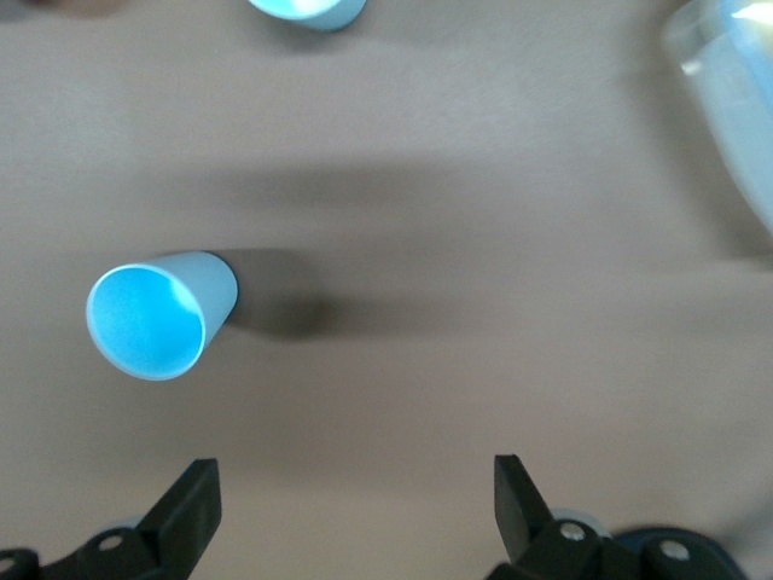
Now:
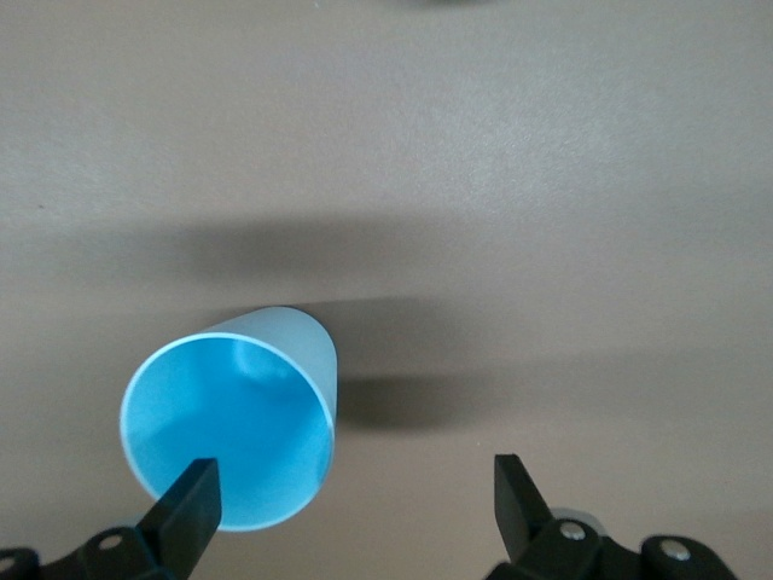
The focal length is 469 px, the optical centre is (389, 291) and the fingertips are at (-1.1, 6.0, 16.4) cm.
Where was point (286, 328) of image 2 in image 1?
[201, 269]
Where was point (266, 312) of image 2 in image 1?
[190, 254]
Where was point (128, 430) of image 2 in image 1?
[93, 323]
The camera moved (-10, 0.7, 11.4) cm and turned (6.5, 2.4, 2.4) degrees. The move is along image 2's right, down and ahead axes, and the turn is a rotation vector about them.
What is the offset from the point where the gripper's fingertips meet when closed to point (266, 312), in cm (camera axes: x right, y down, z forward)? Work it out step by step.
In image 1: (190, 254)
Lens distortion: small
With the camera's turn undone = (190, 254) rotated by (-6.5, -2.4, -2.4) degrees = (166, 316)
Parallax in x = 166 - 266 = -100 px
Pixels from centre = 166 - 389 = -223 px
Depth = (focal length * move right - pixels from centre * move ahead) / parallax = (469 * (-10) - (-223) * 11.4) / (-100) = (-4690 - (-2542.2)) / (-100) = -2147.8 / (-100) = 21.5 cm
Right of the camera = (x - centre x) * depth / focal length = (266 - 389) * 21.5 / 469 = -5.6 cm
Down from the camera = (y - centre y) * depth / focal length = (312 - 291) * 21.5 / 469 = 1.0 cm
Offset = (right, down, depth) - fingertips = (-5.6, 1.0, 21.5) - (-1.1, 6.0, 16.4) = (-4.5, -5.0, 5.1) cm
Between the fingers? no
